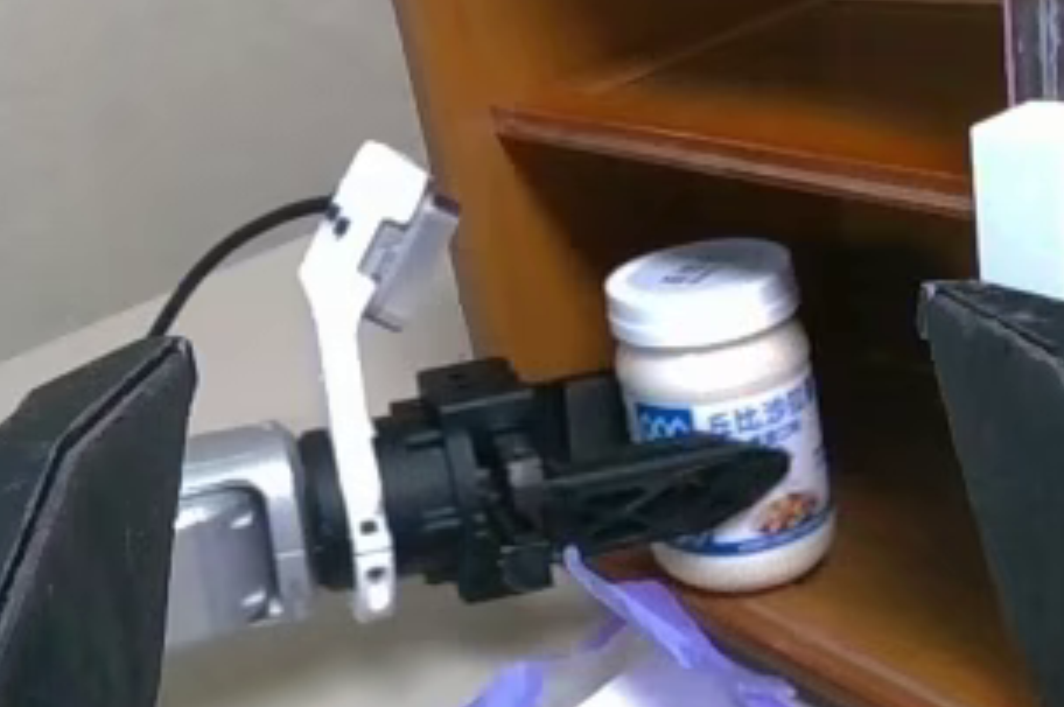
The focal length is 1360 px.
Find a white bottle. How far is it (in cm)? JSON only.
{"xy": [708, 334], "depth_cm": 38.3}
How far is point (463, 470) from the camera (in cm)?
37.7
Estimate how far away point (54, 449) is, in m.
0.087
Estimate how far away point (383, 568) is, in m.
0.375
